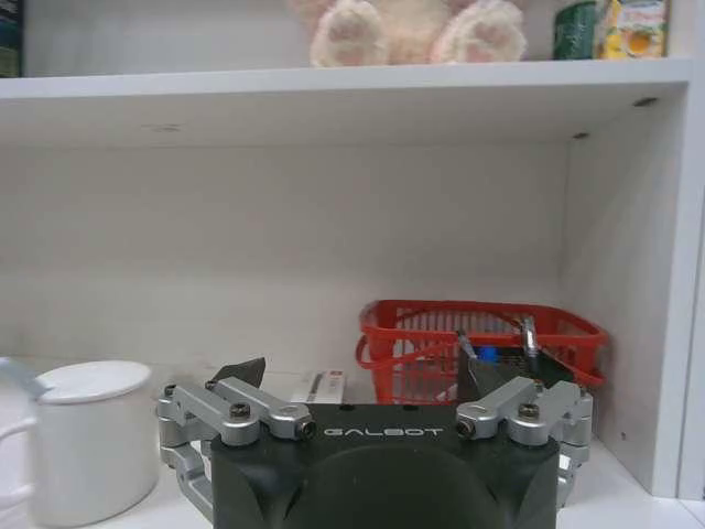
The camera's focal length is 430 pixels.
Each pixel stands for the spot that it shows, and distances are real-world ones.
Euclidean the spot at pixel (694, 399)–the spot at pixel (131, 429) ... 0.438 m.
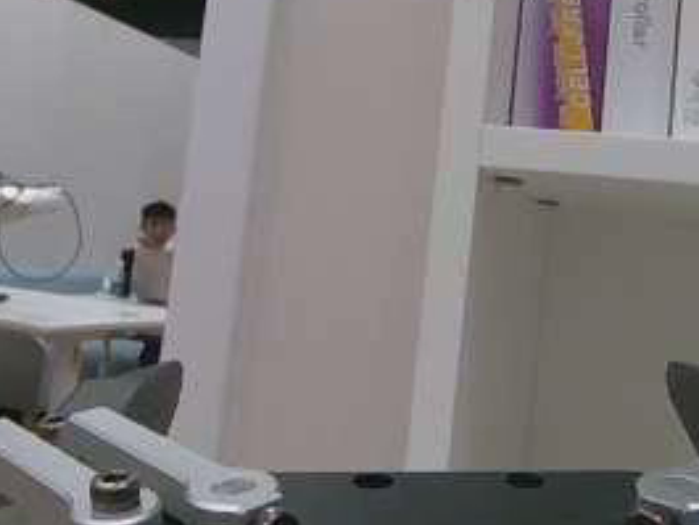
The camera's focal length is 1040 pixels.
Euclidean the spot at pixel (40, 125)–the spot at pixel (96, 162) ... 0.431 m.
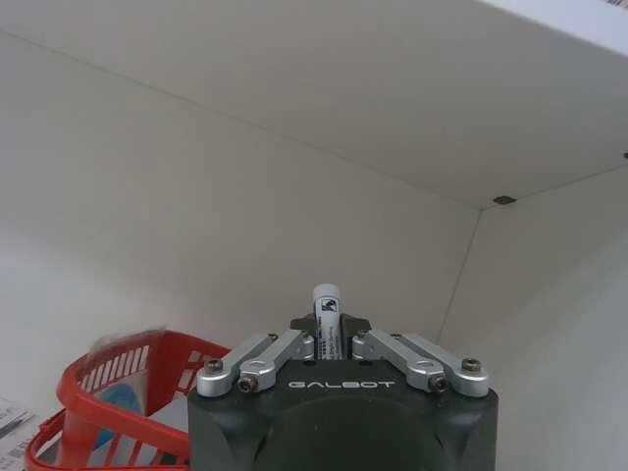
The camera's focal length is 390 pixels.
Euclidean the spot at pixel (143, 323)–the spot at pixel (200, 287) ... 0.064 m.
